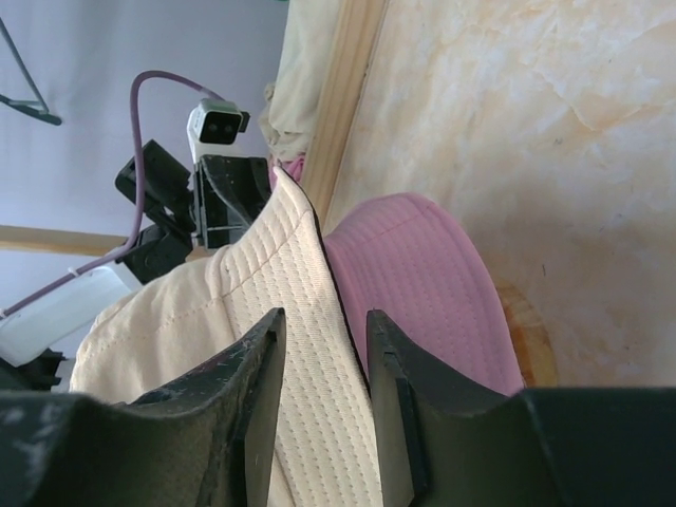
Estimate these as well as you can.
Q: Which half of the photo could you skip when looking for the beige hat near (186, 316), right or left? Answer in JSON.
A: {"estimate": "right"}
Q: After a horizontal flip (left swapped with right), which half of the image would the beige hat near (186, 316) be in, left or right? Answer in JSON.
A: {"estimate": "right"}
